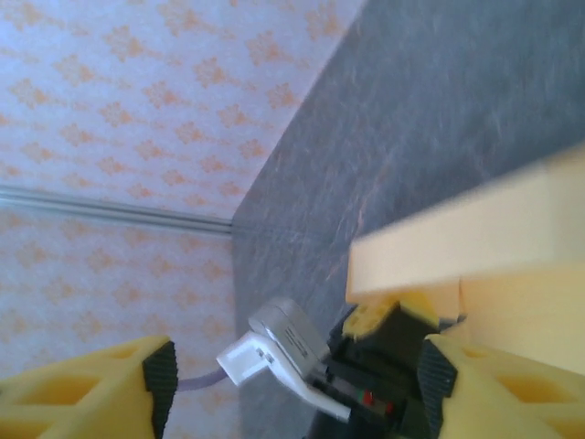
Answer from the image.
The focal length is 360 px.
* **shallower of the spot at <402, 296> and the raised box wall at <466, 238>:** The raised box wall at <466, 238>.
* **the spot at <37, 123> vs the spot at <424, 42> nearer camera:** The spot at <424, 42>.
* **the spot at <553, 82> distance from viewpoint:** 9.7 inches.
* **the spot at <506, 142> z-depth:** 10.7 inches.
* **lens-to-spot at <441, 43> distance:** 13.6 inches.
* **the spot at <233, 153> range from camera:** 28.4 inches.
